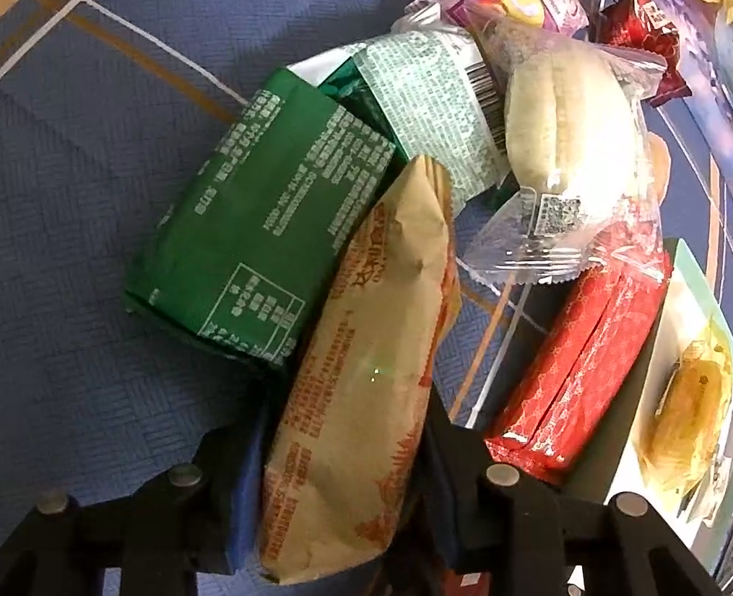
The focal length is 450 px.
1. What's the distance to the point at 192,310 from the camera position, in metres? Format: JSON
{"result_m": 0.096}
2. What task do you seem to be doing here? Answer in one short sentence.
I seem to be picking up a packaged snack from a pile of snacks.
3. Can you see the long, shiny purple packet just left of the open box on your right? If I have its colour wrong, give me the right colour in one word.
Red
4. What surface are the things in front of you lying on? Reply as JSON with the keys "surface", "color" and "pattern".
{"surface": "cloth-like covering", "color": "dark blue", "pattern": "white and tan lines"}
